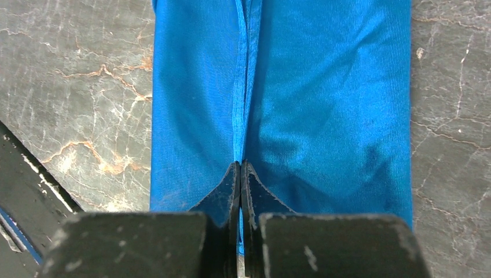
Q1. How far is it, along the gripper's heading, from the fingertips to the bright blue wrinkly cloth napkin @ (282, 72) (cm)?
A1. Approx. 4.6 centimetres.

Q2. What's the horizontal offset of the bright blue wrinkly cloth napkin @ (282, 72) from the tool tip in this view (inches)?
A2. Probably 1.0 inches to the right.

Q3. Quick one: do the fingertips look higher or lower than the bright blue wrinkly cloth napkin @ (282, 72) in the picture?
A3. The fingertips are lower in the picture.

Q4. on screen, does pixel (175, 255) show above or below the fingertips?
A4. Pixel (175, 255) appears below the fingertips in the shot.

